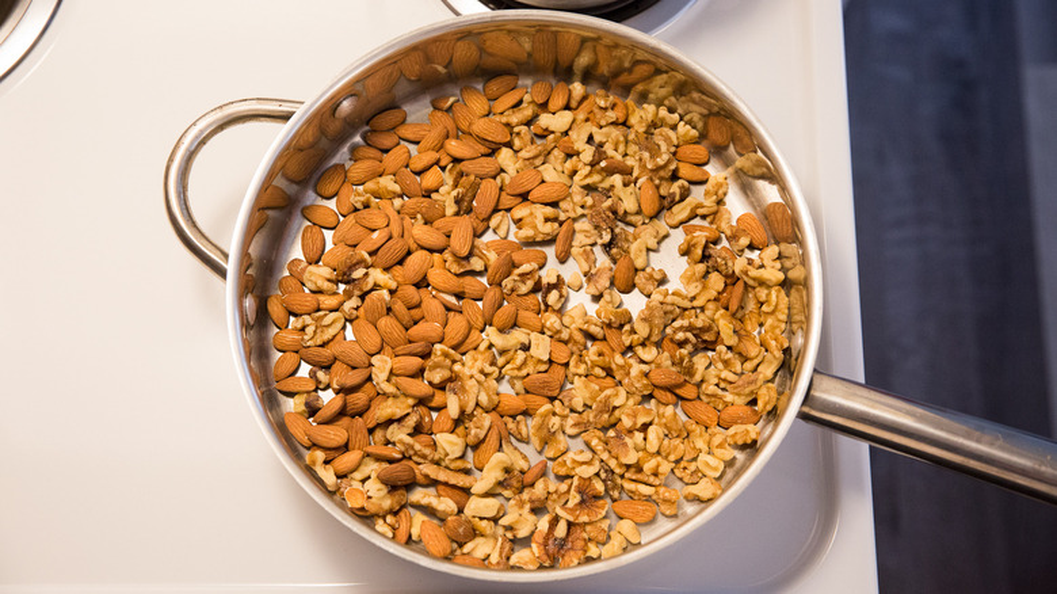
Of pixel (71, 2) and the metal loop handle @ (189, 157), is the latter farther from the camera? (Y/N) N.
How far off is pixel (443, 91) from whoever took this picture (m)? I'd estimate 0.609 m.
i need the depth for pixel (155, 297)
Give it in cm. Close to 58.9 cm.
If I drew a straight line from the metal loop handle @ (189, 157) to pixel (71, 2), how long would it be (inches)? I'd say 6.7 in.
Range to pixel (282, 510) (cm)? Somewhere near 57.2 cm.
